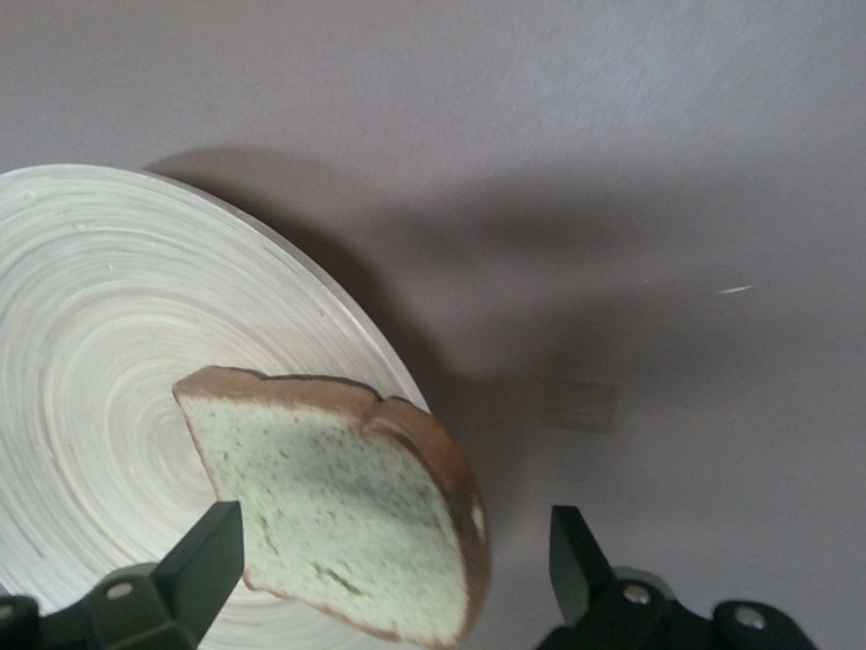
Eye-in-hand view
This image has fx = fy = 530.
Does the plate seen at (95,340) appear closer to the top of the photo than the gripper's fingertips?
Yes.
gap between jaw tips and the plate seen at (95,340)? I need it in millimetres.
I'd put it at 187 mm.
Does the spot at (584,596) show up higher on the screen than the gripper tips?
No.
